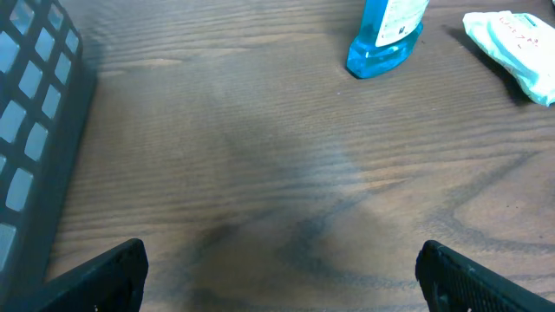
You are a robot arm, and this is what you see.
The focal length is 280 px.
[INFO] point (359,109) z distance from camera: 252 mm
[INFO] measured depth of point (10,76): 171 mm
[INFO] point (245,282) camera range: 188 mm
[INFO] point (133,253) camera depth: 88 mm
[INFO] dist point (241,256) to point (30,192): 141 mm
